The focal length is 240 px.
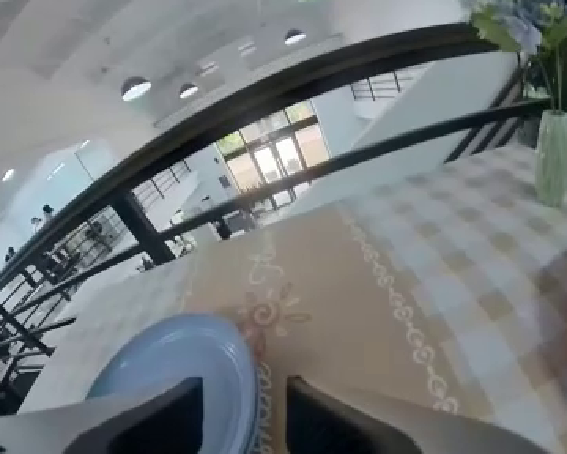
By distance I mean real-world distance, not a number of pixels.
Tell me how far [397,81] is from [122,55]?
212.12 inches

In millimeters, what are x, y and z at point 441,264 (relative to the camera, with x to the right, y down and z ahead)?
(191, 39, 266)

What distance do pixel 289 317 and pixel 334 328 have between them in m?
0.06

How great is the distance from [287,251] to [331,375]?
9.09 inches

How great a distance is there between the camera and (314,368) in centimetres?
21.1

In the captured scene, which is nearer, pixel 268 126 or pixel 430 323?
pixel 430 323

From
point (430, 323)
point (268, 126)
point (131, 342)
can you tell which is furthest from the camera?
point (268, 126)

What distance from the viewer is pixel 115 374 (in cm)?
24.3

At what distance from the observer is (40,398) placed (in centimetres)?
25.5

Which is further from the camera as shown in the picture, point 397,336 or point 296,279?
point 296,279

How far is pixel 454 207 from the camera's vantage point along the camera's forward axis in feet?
1.14

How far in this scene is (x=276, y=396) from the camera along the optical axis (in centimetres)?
19.6

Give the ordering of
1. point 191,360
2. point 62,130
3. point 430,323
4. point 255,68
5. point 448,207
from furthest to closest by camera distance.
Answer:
point 255,68 > point 62,130 > point 448,207 > point 191,360 > point 430,323

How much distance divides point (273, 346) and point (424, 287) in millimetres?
183

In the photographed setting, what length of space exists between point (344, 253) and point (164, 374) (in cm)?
29.9

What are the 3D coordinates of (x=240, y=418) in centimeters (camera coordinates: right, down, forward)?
(-3.2, 15.9, 15.8)

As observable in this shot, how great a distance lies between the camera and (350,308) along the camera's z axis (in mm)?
262

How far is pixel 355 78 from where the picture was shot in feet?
1.58

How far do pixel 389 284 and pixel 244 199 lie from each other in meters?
0.43

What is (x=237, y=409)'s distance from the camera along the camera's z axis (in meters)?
0.18

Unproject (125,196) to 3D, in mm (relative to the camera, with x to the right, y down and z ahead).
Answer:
(-434, -99, 578)

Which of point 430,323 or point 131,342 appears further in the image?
point 131,342

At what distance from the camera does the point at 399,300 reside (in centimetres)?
24.7
